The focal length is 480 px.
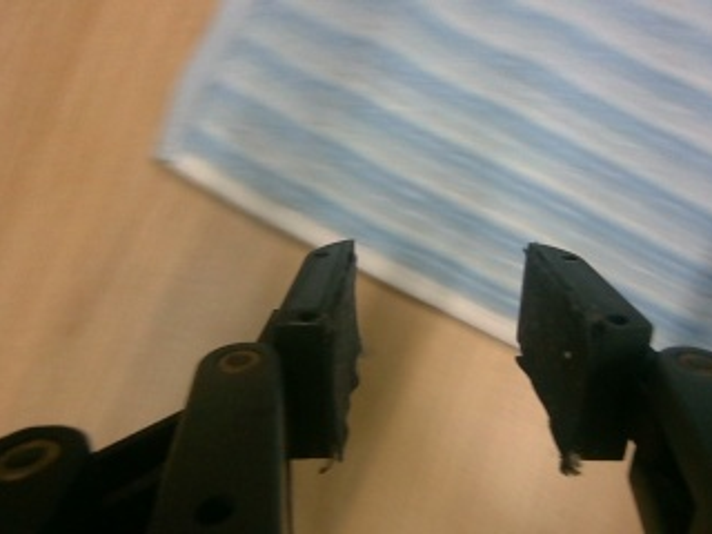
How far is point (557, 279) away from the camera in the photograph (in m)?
0.086

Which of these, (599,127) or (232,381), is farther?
(599,127)

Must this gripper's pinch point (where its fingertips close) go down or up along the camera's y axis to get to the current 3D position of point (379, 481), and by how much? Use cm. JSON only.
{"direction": "down", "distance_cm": 6.9}

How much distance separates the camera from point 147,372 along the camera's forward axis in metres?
0.181

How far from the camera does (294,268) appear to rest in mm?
178

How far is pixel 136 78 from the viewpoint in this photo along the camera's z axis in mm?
185

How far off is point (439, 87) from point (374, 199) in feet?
0.156

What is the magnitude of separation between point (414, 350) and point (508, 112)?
3.68 inches

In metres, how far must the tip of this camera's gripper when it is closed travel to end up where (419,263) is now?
0.062

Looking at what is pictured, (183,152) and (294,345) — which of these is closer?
(294,345)

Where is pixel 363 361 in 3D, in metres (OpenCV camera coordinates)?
(0.003, 0.034, 0.174)

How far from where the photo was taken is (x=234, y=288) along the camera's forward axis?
17.9 centimetres

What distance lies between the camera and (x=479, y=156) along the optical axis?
0.174m

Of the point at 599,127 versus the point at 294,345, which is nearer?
the point at 294,345

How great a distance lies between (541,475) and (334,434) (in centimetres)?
12.3

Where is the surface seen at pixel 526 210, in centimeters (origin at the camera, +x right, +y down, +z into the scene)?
(6.2, -2.1, 17.1)

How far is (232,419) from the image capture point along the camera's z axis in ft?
0.203

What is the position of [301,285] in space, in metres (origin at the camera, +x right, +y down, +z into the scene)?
(-0.009, 0.003, 0.087)

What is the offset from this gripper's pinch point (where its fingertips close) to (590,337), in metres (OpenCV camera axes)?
(0.017, 0.003, -0.041)

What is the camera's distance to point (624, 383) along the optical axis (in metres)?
0.071

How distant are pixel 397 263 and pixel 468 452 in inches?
2.86

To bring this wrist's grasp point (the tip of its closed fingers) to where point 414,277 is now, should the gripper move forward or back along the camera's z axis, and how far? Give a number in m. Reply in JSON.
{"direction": "forward", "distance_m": 0.062}

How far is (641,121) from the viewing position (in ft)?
0.553

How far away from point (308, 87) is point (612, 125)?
0.371ft

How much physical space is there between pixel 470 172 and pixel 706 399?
0.412 ft
